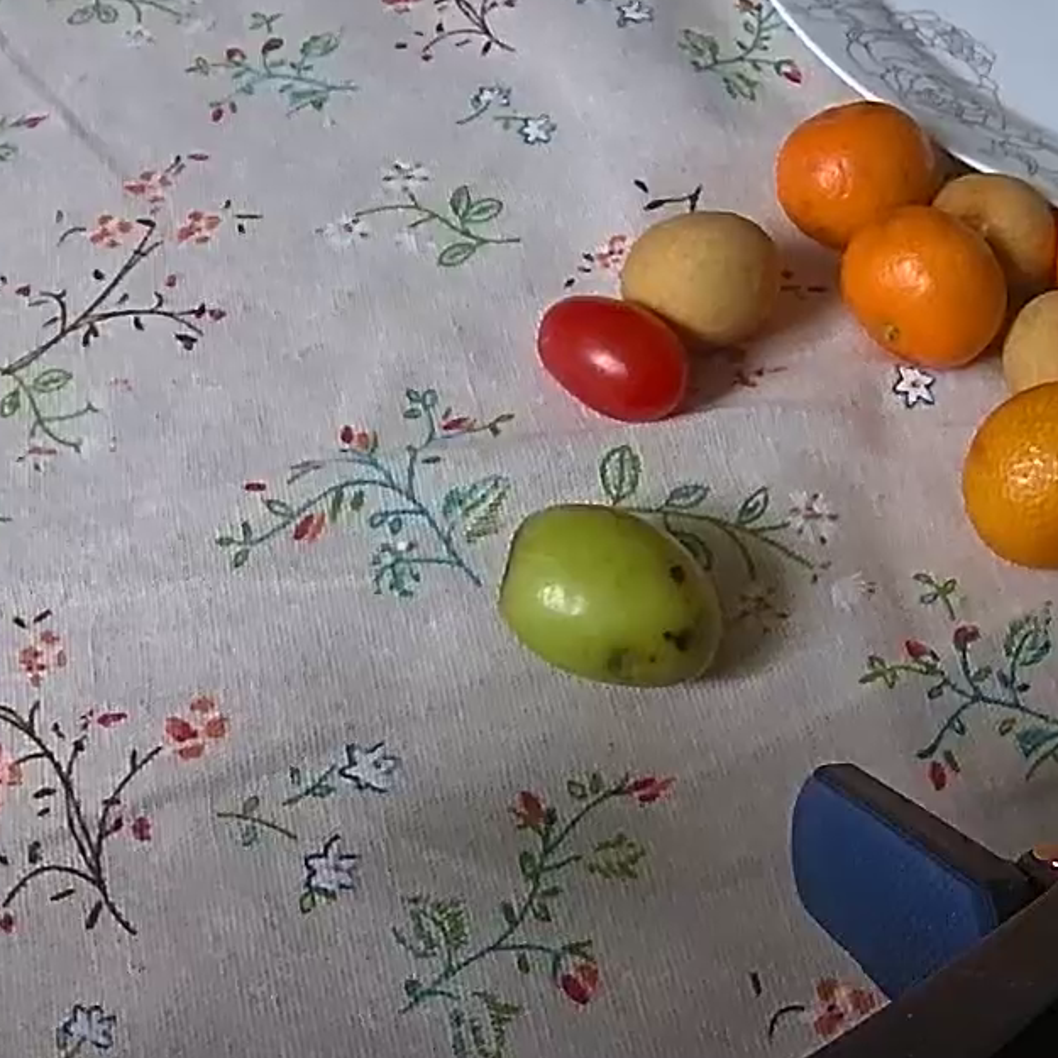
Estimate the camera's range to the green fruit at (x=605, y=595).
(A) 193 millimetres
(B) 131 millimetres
(A)
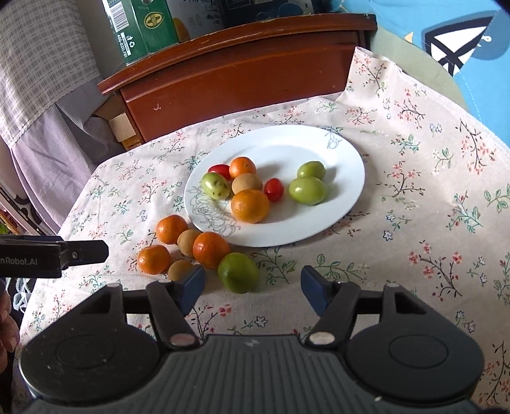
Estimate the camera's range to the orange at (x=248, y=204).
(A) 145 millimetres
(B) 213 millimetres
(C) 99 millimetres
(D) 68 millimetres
(B)
